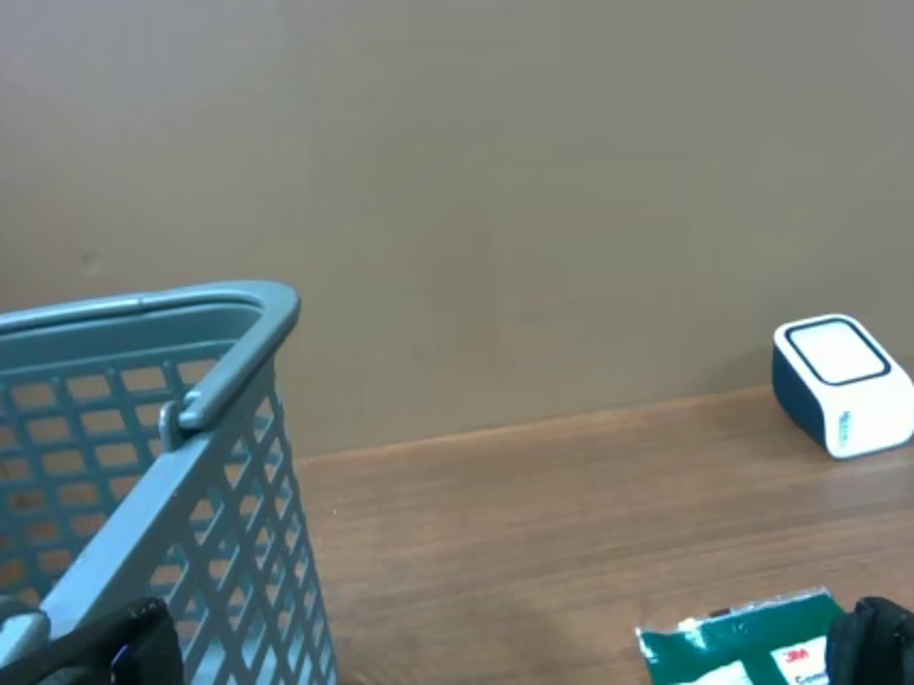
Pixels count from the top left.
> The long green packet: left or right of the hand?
Right
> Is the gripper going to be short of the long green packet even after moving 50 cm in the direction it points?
No
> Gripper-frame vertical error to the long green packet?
Down 27.2 cm
